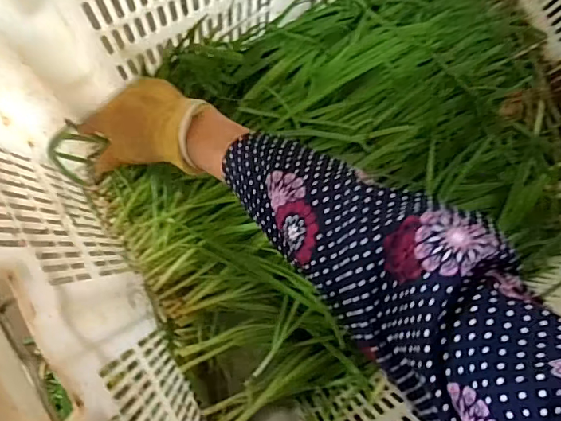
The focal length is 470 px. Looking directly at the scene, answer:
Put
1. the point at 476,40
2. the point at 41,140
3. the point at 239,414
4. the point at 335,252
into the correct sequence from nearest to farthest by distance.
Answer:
the point at 335,252 < the point at 41,140 < the point at 239,414 < the point at 476,40

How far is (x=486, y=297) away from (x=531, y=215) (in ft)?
1.394

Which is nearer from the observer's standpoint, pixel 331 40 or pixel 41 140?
pixel 41 140

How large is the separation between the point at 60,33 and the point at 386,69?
358mm

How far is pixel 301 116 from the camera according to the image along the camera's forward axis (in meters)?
0.524

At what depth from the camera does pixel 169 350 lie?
0.494 metres

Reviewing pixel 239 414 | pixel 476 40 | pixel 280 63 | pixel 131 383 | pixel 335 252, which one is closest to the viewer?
pixel 335 252

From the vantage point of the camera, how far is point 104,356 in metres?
0.348

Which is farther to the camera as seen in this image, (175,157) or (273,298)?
(273,298)

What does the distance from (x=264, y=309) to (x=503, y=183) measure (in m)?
0.325

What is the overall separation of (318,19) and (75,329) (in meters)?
0.427

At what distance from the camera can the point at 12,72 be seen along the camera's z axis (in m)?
0.376

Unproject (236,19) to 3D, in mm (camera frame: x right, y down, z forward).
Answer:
(-49, -190, 501)

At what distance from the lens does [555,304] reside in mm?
501

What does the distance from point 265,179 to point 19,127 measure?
0.244 meters

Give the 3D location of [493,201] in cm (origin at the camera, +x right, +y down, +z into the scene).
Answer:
(25.2, -0.5, 61.0)

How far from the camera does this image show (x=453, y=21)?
62.4 centimetres

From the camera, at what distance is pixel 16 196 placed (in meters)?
0.353

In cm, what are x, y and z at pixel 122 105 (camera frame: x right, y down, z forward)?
(-14.7, -9.4, 43.1)

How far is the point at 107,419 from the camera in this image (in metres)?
0.299

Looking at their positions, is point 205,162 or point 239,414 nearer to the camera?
point 205,162

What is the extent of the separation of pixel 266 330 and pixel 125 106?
0.276m

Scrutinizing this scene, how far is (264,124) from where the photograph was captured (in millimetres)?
520
